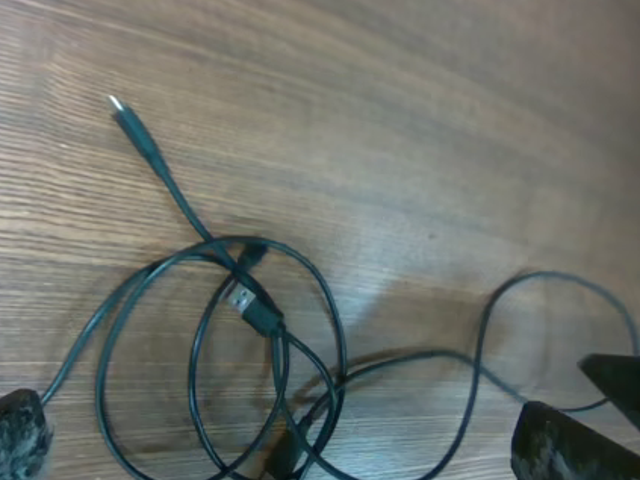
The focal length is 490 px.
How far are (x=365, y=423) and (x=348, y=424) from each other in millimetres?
13

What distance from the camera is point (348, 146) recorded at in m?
0.294

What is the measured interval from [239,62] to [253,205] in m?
0.073

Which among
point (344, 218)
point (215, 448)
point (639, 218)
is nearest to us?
point (215, 448)

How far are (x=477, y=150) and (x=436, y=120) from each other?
0.044 m

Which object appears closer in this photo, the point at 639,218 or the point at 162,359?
the point at 162,359

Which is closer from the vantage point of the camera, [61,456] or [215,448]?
[61,456]

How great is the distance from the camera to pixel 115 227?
222mm

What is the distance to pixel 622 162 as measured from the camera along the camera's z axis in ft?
1.535

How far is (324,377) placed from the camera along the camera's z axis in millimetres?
284

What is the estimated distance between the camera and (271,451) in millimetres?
275

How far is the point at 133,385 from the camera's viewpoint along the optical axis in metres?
0.230

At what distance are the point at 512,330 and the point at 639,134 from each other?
24.5 cm

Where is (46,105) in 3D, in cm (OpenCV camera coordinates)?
(-11.8, -5.8, 20.3)

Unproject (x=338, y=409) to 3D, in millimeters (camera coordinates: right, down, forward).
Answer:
(11, 102, 295)

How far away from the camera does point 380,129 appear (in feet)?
1.005

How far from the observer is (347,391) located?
0.303 meters

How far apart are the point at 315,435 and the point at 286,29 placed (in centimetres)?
23.2

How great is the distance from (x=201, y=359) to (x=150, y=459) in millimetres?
54

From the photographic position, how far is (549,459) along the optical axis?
0.280ft

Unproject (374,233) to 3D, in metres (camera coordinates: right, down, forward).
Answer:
(0.033, -0.004, 0.308)

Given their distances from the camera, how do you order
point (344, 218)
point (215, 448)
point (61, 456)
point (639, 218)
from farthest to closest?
point (639, 218) > point (344, 218) > point (215, 448) > point (61, 456)

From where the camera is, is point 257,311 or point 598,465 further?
point 257,311
